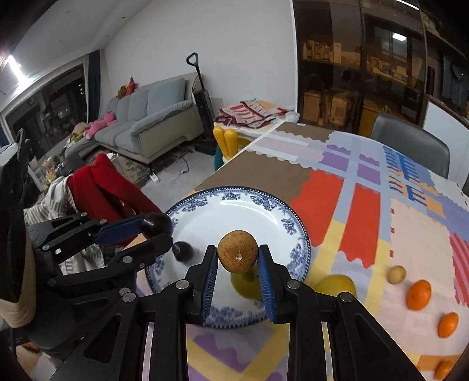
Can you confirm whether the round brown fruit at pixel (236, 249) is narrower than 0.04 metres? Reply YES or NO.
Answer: YES
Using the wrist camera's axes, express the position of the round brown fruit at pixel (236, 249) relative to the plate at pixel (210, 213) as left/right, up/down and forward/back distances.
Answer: Right by 0.04 metres, down by 0.01 metres, back by 0.17 metres
